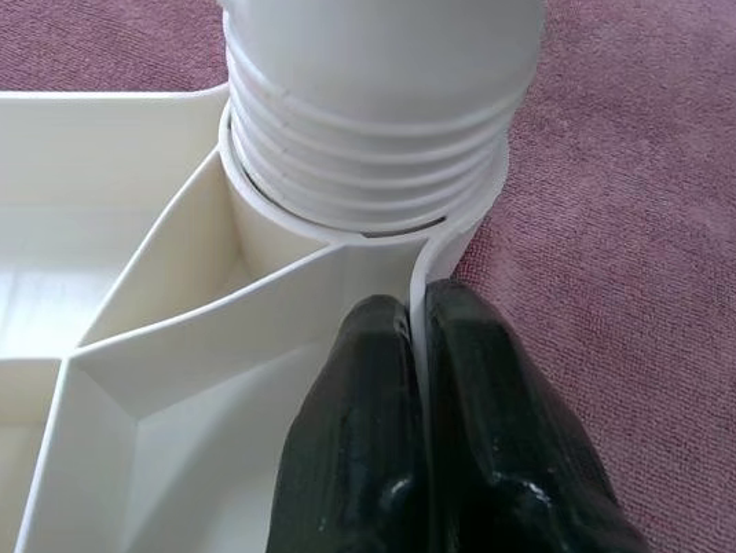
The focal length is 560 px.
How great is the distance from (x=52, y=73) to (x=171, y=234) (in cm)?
10.4

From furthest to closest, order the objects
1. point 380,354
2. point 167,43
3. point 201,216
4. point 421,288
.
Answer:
point 167,43, point 201,216, point 421,288, point 380,354

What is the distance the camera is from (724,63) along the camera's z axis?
0.23m

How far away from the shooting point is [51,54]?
0.651 ft

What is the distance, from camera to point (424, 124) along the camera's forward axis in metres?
0.09

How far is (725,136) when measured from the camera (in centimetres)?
20.5

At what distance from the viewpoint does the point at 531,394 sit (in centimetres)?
6.5

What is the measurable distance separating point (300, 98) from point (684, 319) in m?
0.14

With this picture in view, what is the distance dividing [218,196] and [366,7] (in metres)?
0.07

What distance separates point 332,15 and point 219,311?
66 millimetres

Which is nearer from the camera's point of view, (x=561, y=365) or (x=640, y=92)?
(x=561, y=365)

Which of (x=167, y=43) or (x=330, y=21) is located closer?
(x=330, y=21)

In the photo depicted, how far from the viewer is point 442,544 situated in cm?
7.0

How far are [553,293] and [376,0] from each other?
114mm

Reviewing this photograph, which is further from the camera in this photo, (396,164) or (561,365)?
(561,365)

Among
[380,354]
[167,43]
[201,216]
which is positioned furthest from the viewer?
[167,43]

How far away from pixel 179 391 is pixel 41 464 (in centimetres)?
3.6

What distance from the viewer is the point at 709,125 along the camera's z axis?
20.7cm

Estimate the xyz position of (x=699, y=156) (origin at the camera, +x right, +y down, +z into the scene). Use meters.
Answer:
(0.119, -0.043, 0.199)

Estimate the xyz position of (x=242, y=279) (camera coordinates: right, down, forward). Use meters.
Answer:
(-0.034, 0.001, 0.150)

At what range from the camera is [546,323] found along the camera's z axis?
0.532 feet

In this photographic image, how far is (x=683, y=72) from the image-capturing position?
8.73 inches

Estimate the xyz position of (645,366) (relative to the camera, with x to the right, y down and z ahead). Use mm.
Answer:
(77, 25, 157)
